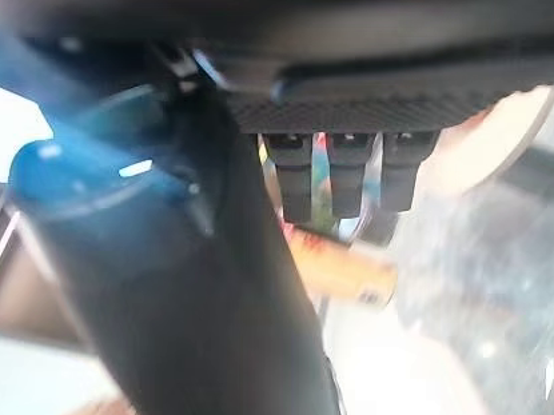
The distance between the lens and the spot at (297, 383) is 7.1 cm.
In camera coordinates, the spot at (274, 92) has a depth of 5.7 cm.
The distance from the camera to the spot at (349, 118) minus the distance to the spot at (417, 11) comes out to 2.7 cm.
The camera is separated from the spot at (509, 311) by 67.7 cm.
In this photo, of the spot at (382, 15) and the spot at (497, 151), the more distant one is the spot at (497, 151).
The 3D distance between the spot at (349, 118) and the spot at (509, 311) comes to 75.6 cm.
